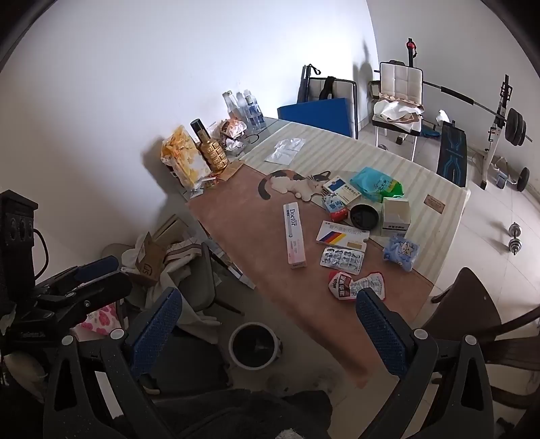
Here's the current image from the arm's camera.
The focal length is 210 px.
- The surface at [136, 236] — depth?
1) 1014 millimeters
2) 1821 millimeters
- 1
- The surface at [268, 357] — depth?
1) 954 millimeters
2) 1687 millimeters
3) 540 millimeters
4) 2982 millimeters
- 1
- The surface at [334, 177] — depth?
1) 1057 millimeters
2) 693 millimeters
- 2
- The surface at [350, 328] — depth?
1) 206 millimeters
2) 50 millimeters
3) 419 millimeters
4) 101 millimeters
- 3
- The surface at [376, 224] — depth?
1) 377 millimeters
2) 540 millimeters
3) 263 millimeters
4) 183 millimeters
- 2
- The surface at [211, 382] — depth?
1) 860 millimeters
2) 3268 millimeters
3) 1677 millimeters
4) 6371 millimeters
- 1
